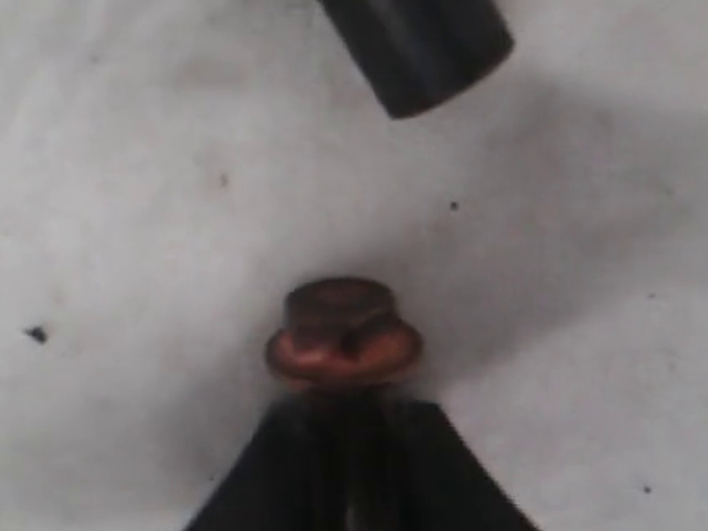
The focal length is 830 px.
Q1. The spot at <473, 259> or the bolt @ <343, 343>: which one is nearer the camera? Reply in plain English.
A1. Weighing the spot at <473, 259> against the bolt @ <343, 343> for camera distance, the nearer is the bolt @ <343, 343>.

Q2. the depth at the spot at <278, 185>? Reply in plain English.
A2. The spot at <278, 185> appears at a camera distance of 11.9 cm.

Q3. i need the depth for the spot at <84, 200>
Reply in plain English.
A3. The spot at <84, 200> is at a depth of 11.4 cm.

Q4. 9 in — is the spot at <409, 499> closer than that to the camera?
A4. yes

